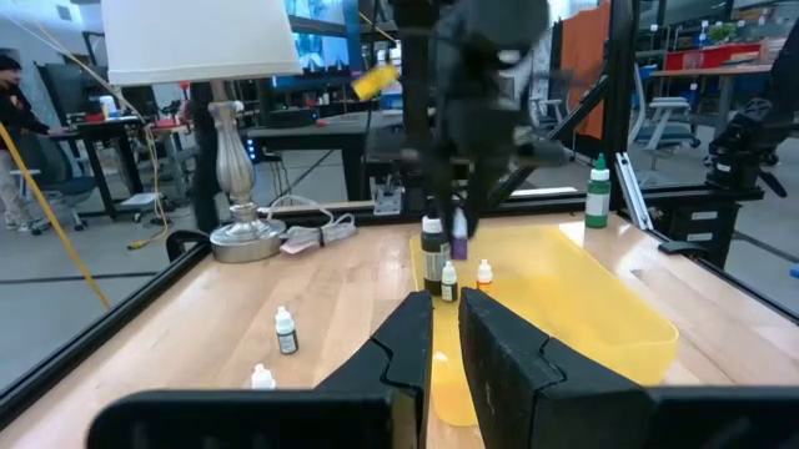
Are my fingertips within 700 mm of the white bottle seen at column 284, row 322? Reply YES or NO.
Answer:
YES
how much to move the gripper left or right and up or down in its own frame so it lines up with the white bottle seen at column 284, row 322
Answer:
left by 129 mm and down by 170 mm
